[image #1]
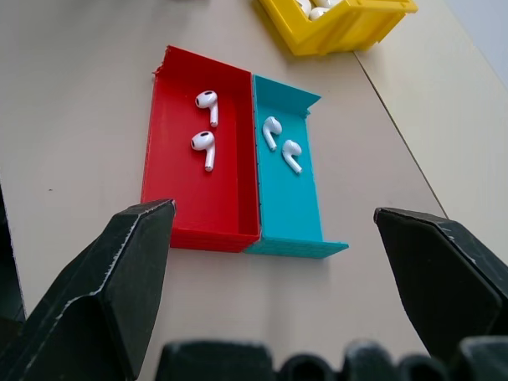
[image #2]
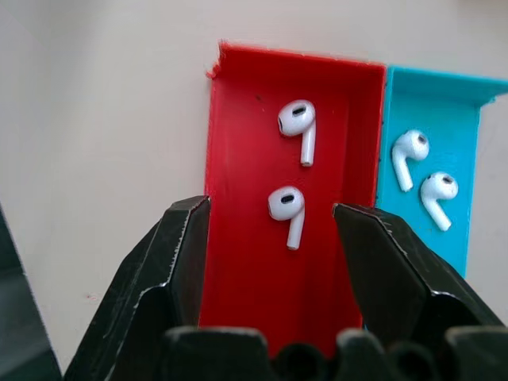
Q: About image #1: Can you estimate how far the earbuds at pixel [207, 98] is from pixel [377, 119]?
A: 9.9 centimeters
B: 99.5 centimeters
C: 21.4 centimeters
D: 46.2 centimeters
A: C: 21.4 centimeters
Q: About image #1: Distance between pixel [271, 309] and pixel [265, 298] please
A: 0.9 centimeters
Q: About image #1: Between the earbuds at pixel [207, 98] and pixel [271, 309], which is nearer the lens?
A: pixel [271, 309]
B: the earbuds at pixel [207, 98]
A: A: pixel [271, 309]
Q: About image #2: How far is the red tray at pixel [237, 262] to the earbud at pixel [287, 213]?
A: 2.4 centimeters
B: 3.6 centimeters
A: B: 3.6 centimeters
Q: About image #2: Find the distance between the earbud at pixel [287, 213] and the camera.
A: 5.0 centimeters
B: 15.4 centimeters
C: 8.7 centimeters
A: B: 15.4 centimeters
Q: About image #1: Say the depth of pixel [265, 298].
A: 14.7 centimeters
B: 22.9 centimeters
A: B: 22.9 centimeters
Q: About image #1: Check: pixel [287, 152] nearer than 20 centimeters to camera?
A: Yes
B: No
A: B: No
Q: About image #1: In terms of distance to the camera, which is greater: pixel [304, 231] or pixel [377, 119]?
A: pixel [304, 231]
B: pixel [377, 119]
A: B: pixel [377, 119]
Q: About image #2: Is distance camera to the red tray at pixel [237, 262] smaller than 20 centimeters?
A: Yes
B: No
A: A: Yes
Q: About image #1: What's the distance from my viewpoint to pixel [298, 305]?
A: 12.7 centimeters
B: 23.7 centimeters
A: B: 23.7 centimeters
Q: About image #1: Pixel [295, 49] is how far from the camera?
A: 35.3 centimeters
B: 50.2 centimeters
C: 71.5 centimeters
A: A: 35.3 centimeters
